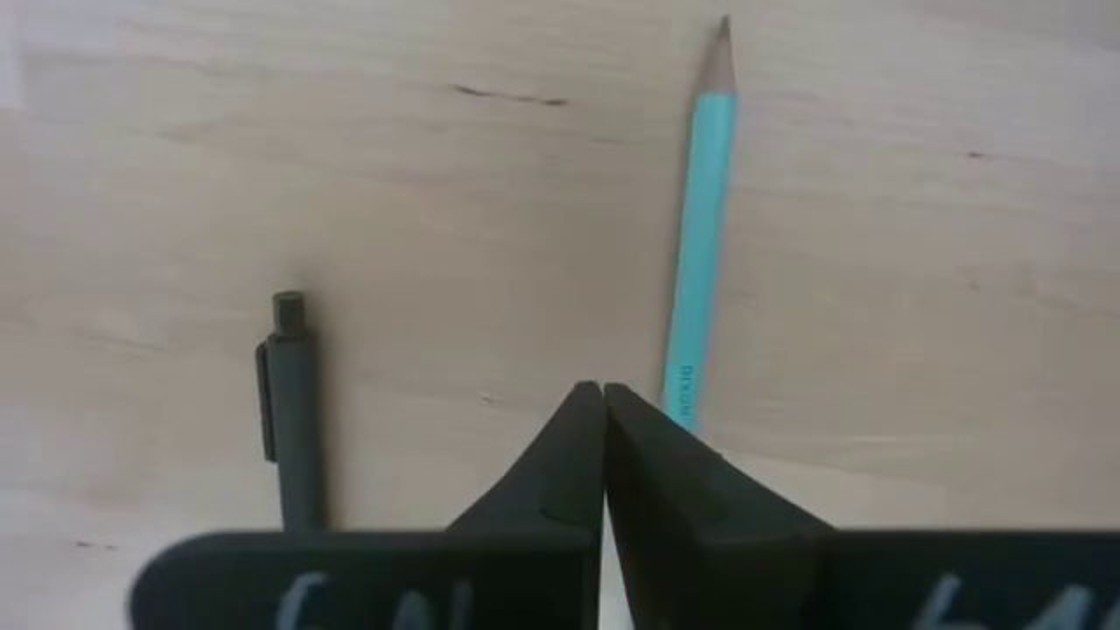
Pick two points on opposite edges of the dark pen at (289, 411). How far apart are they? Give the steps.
Physical span ≈ 1.4 cm
Edges: (261, 414), (319, 409)
Apparent span = √((319 − 261)² + (414 − 409)²) = 58 px
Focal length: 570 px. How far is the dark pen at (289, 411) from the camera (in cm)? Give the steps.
Depth = focal length × physical span / apparent span = 570 × 1.4 / 58 = 13.8 cm
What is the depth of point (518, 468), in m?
0.071
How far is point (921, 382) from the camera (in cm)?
12.6
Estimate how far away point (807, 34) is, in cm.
10.4
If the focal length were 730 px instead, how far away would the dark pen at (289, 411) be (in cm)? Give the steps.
Depth = focal length × physical span / apparent span = 730 × 1.4 / 58 = 17.6 cm
